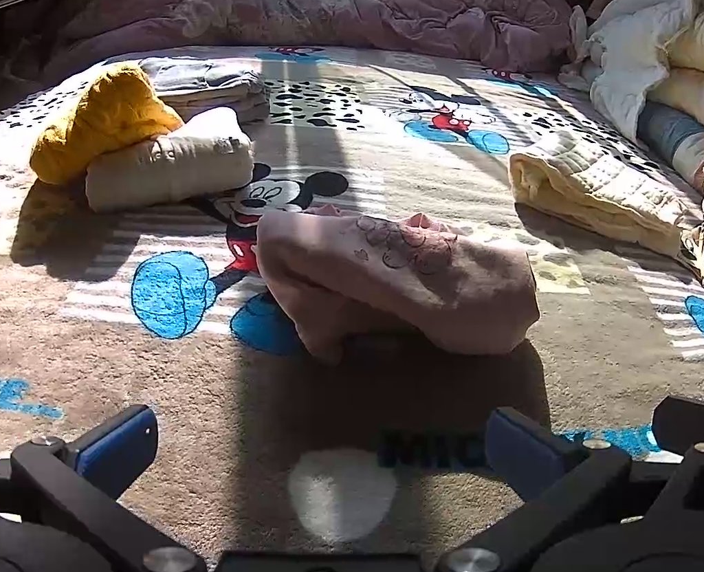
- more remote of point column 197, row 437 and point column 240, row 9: point column 240, row 9
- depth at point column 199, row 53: 1.21 m
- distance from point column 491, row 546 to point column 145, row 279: 0.45 m
